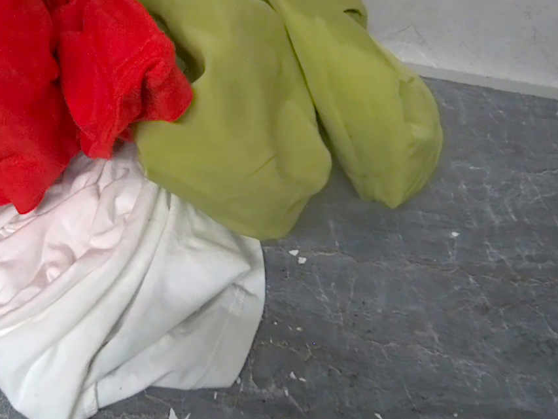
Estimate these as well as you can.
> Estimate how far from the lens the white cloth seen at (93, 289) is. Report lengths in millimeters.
Approx. 221 mm
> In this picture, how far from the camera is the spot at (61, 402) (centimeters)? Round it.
Approx. 21 cm
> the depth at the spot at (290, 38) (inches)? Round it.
Approx. 12 in
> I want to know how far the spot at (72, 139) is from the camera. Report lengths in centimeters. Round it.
Approx. 21 cm
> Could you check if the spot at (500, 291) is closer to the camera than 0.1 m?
No
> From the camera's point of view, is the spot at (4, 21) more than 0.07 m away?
Yes
